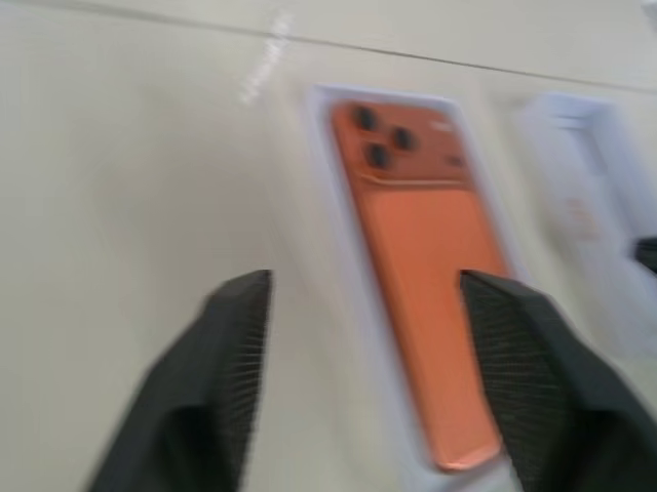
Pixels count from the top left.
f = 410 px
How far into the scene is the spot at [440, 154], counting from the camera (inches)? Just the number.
8.3

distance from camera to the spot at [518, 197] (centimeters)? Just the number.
26.4

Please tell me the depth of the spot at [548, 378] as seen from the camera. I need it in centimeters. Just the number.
6.5

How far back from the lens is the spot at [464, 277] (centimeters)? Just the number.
10.1

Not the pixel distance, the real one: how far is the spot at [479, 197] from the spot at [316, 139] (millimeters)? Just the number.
91

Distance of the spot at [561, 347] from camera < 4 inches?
yes

